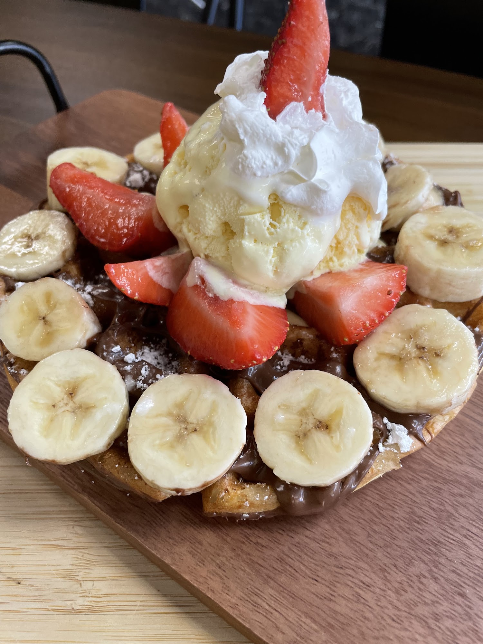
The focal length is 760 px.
The strawberry slice at (110, 213) measures 19 mm across.
A gripper closing on the banana slice at (418, 360) needs an opening of about 29 mm.
Looking through the camera, the vanilla ice cream scoop is about 194 mm away.
The overall length of the strawberry slice at (110, 213) works out to 42 mm.
Measured across, the whipped cream swirl comes to 51 mm.
